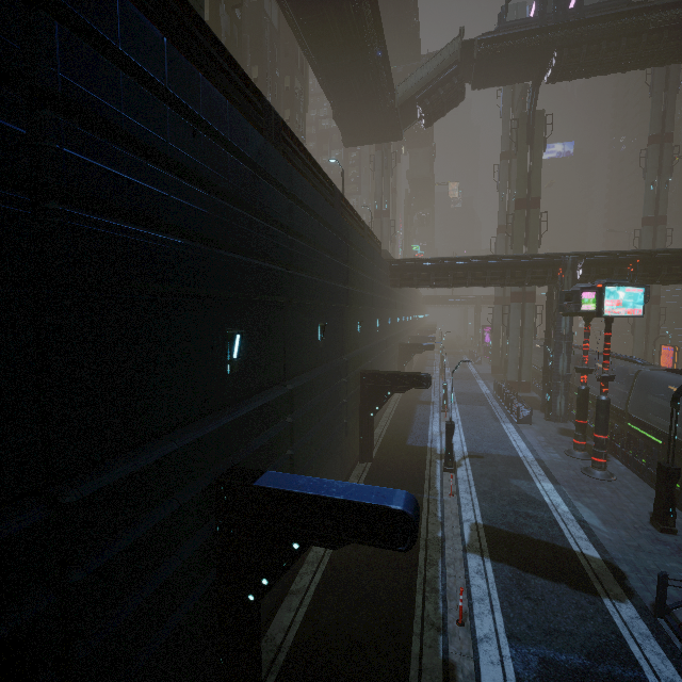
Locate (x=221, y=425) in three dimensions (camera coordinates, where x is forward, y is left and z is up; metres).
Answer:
(6.38, 2.24, -1.58)

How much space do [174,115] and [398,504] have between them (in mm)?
6821

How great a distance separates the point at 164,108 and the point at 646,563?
17.3 m

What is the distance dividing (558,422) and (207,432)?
27.0 meters

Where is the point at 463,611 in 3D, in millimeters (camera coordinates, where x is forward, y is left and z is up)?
(9141, -3271, -7241)

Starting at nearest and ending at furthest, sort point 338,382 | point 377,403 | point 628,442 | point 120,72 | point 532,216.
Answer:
point 120,72 < point 338,382 < point 377,403 < point 628,442 < point 532,216

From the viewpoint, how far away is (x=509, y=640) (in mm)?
8336

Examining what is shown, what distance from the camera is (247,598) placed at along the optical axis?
6430 millimetres

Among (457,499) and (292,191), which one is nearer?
(292,191)

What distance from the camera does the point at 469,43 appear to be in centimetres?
2803

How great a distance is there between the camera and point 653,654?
8016 mm

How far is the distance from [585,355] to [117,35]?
73.3ft

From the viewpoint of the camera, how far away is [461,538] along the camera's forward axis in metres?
12.1

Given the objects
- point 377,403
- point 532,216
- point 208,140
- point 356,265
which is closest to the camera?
point 208,140

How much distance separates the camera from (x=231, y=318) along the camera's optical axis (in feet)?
22.9

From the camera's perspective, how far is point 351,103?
1174 inches

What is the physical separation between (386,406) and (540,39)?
104 feet

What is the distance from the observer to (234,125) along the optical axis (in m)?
6.54

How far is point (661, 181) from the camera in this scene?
3859 cm

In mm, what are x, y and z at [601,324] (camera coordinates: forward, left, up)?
(76438, -58403, 3702)

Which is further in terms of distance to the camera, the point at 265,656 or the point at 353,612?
the point at 353,612

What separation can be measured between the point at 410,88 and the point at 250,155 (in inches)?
1197

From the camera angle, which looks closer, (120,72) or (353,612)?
(120,72)
